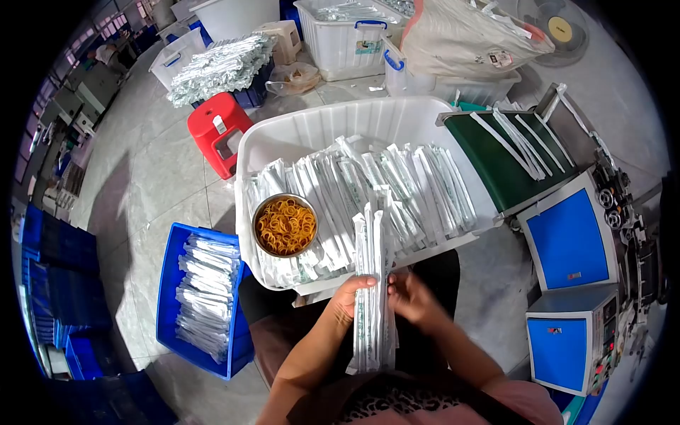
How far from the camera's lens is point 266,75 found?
104.1cm

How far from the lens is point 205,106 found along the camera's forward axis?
0.77 m

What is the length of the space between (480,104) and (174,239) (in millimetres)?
1569

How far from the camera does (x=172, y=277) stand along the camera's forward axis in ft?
2.26

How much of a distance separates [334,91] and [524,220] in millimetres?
1273

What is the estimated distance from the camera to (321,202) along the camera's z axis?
0.52 meters

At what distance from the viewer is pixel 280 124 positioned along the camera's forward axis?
0.59 meters

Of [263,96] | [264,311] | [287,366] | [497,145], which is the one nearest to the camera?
[287,366]

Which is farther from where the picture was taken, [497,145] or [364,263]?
[497,145]

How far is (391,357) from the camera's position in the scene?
314 millimetres

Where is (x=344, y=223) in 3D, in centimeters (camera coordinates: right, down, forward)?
(-0.1, -0.8, 51.0)

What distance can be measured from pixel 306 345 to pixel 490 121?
808 millimetres

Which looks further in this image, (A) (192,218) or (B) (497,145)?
(A) (192,218)

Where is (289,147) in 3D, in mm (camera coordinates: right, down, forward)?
(-189, -274, 700)

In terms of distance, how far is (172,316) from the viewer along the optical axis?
2.201ft

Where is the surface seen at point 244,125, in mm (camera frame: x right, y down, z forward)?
(-461, -470, 851)

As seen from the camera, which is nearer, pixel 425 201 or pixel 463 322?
pixel 425 201

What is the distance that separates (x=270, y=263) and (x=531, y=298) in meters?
1.24

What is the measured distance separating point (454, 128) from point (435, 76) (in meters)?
0.36

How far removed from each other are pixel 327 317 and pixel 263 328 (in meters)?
0.16

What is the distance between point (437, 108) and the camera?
0.61 metres

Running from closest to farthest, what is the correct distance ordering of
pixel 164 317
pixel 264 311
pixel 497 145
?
pixel 264 311 → pixel 497 145 → pixel 164 317

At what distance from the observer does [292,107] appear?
112.9 centimetres
